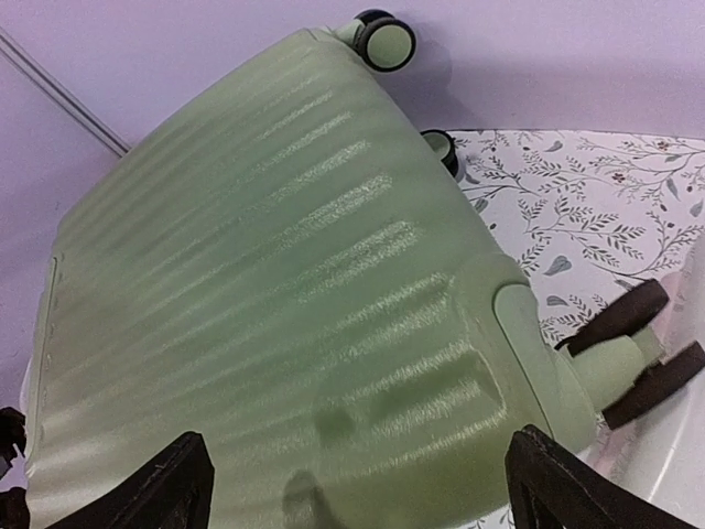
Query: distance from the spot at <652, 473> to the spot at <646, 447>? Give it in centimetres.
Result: 1.7 centimetres
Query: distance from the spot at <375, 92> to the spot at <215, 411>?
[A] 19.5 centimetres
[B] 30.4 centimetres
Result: [A] 19.5 centimetres
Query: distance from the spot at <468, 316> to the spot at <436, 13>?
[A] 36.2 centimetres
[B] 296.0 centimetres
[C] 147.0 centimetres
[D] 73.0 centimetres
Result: [A] 36.2 centimetres
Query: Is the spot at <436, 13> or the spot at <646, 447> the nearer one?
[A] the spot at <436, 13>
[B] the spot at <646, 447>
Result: [B] the spot at <646, 447>
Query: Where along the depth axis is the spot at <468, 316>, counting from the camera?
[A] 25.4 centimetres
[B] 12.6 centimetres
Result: [B] 12.6 centimetres
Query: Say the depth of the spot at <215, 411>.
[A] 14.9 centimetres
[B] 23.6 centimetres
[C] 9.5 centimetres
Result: [A] 14.9 centimetres
